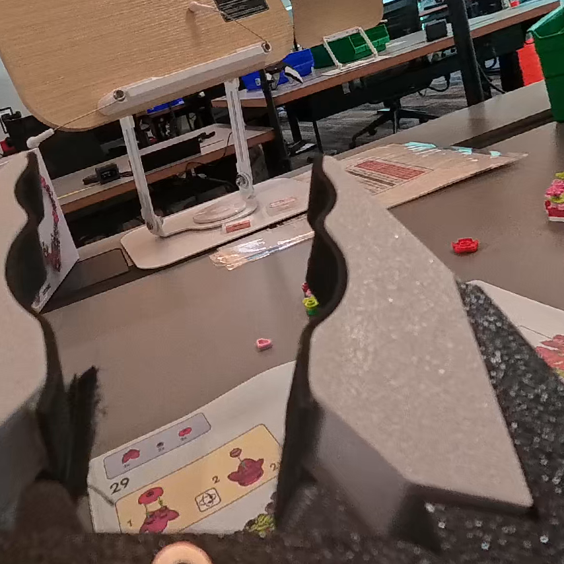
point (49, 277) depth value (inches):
19.8
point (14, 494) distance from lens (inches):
2.7
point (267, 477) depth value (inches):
9.3
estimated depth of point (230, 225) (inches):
21.2
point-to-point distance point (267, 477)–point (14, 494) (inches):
7.0
